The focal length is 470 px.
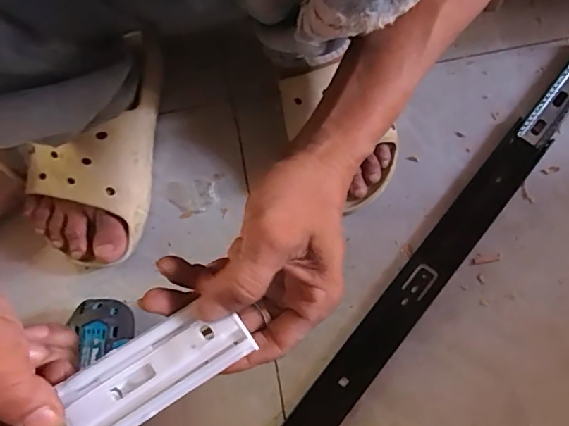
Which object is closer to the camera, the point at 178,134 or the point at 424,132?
the point at 424,132

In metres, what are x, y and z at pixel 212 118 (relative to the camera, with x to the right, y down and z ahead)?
(-0.071, -0.098, 0.542)

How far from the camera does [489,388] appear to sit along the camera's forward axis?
402 millimetres

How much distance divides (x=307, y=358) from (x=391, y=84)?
10.57 inches

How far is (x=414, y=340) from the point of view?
0.43 meters

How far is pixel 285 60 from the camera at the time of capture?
469 millimetres

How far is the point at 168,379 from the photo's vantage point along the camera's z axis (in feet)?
0.84

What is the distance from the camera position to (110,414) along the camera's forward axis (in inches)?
9.87

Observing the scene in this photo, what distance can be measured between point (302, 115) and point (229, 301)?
0.851ft

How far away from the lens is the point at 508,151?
18.62 inches

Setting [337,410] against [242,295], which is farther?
[337,410]

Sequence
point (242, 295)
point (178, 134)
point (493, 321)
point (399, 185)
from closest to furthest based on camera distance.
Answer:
point (242, 295) < point (493, 321) < point (399, 185) < point (178, 134)

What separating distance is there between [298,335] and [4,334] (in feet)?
0.46

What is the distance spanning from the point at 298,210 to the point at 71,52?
0.876 feet

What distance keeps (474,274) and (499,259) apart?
0.03 m

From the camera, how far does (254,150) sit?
1.738ft

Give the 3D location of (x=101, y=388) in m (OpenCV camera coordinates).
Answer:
(-0.093, 0.092, 0.256)

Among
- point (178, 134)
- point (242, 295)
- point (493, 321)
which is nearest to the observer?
point (242, 295)

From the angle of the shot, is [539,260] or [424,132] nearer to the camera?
[539,260]

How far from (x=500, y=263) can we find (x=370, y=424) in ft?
0.67

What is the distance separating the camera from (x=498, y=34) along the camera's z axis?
50.2 cm

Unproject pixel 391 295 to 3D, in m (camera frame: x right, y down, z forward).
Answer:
(0.107, 0.082, 0.450)

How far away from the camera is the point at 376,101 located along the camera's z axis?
0.943ft
